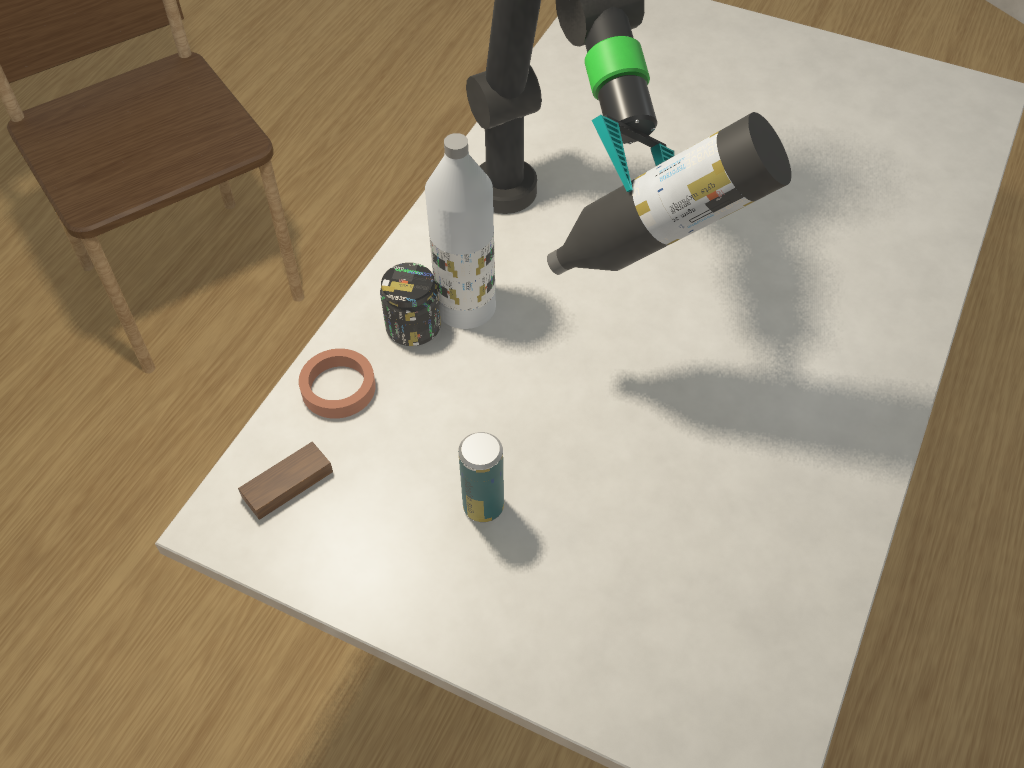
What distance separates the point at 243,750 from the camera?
6.263ft

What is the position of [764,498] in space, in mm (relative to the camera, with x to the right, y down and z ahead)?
(325, 147, 1371)

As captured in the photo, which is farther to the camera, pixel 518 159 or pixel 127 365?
pixel 127 365

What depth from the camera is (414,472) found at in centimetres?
139.7

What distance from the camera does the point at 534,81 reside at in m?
1.53

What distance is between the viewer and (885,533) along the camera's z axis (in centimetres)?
133.9

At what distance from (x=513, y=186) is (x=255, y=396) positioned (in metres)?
0.98

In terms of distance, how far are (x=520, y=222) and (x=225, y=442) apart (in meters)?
0.97

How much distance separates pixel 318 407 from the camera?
1.44 metres

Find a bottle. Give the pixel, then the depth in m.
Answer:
(462, 236), 1.390 m

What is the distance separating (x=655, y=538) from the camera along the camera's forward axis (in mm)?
1337

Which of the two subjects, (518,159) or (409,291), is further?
(518,159)

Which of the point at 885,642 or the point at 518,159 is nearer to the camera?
the point at 518,159

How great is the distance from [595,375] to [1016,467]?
1235mm

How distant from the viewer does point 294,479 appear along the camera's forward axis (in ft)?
4.48

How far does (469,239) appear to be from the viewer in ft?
4.58

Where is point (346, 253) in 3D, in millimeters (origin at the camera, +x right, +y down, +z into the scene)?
(-409, -323, 2635)

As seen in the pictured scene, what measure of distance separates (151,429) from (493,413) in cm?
115.9
